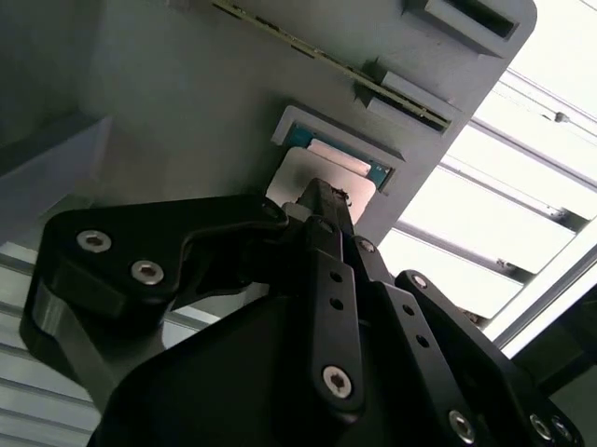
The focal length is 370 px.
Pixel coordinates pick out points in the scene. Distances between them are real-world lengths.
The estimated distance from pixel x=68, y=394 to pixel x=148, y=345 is 10.5 inches.
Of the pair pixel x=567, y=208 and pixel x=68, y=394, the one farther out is pixel x=68, y=394.
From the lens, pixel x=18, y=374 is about 10.2 inches away.
